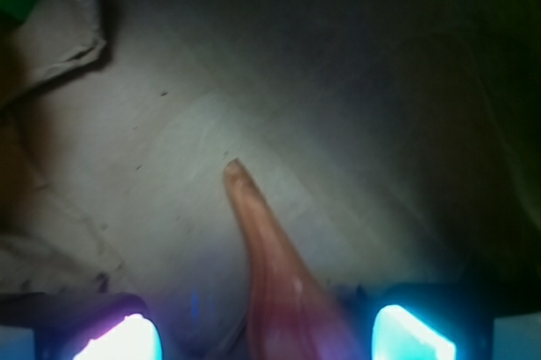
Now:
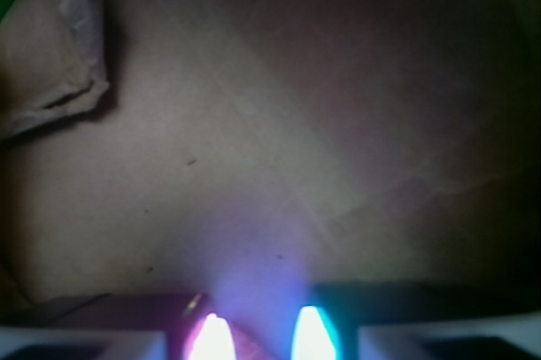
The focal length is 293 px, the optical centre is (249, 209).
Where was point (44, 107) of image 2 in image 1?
[65, 60]
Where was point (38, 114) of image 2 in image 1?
[61, 65]
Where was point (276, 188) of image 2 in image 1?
[222, 108]
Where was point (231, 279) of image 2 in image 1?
[195, 171]
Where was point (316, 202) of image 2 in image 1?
[250, 115]
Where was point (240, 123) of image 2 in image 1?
[194, 65]
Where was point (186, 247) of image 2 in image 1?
[163, 150]
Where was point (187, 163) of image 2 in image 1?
[161, 94]
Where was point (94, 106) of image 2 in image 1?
[97, 57]
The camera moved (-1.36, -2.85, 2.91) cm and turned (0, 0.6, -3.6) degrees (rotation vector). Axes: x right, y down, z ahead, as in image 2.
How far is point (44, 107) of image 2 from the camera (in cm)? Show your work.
In image 1: (65, 60)
Lens distortion: too large to triangulate
Depth by eye: about 5.7 cm
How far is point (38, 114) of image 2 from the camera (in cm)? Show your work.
In image 1: (61, 65)
Lens distortion: too large to triangulate
Depth by eye: about 5.6 cm
